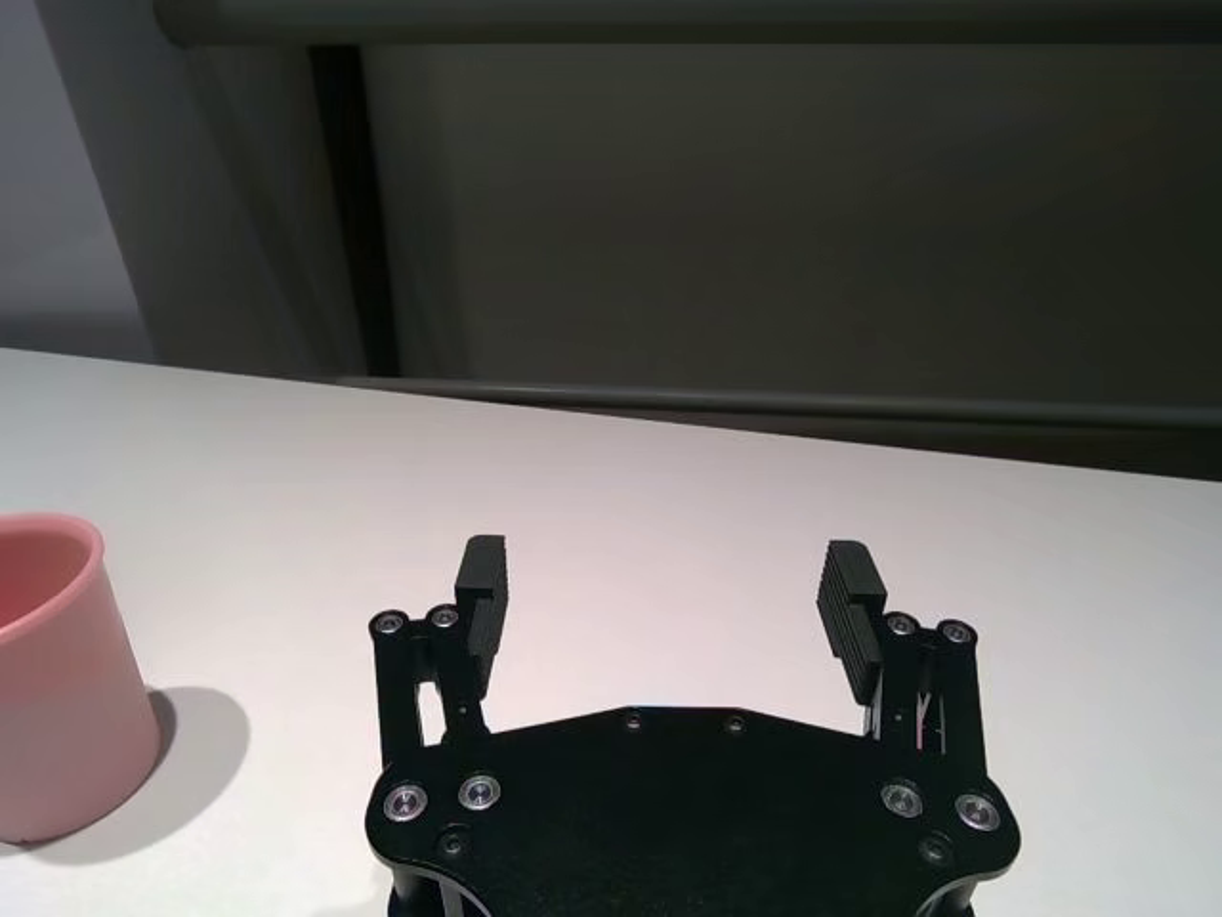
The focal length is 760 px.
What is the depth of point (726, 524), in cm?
37.0
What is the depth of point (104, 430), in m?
0.454
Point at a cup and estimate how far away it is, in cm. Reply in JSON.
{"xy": [58, 686], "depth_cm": 20.4}
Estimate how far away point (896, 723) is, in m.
0.128
